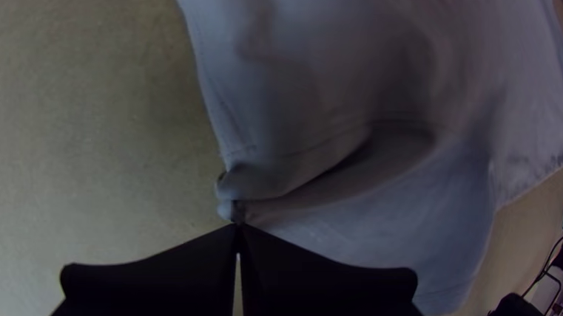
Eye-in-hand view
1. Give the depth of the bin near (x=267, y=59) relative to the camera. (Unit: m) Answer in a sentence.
This photo doesn't show any bin.
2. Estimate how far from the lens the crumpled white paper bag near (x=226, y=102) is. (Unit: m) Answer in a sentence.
I can't see the crumpled white paper bag here.
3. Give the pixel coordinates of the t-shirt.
(x=343, y=71)
